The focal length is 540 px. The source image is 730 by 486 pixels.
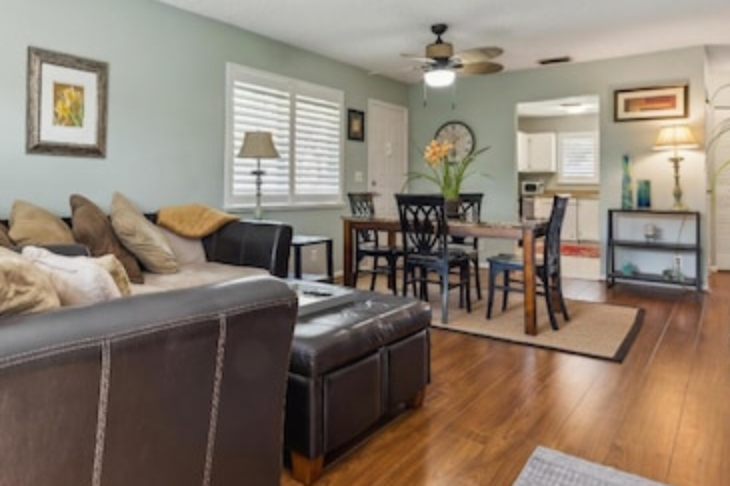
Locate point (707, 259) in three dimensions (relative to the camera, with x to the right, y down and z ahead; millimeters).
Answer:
(3373, 118, 6205)

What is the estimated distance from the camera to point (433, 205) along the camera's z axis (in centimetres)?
422

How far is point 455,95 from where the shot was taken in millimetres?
7249

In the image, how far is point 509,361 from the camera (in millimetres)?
3467

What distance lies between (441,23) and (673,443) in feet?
11.8

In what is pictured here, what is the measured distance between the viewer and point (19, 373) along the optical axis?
819mm

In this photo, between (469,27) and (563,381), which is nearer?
(563,381)

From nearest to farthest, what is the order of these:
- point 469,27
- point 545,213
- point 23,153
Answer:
point 23,153
point 469,27
point 545,213

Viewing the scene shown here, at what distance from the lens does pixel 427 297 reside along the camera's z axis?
15.8 feet

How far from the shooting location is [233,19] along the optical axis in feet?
14.4

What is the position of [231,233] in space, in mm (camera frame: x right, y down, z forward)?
(-990, -78, 3791)

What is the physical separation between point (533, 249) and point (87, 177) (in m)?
3.17

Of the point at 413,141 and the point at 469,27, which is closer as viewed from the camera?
the point at 469,27

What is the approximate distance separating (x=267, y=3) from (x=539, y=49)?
10.2 feet

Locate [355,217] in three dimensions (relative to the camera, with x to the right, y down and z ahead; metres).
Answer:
(-0.14, -0.26, 5.18)

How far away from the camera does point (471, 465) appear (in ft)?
7.17

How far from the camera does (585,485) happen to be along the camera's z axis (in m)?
2.10

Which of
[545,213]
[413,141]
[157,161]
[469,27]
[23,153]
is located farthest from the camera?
[545,213]

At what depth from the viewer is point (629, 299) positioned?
18.4ft

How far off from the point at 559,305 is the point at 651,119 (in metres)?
3.01

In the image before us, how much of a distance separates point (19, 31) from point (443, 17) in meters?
3.30

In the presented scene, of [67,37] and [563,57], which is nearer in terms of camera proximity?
[67,37]

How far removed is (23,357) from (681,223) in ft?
21.8
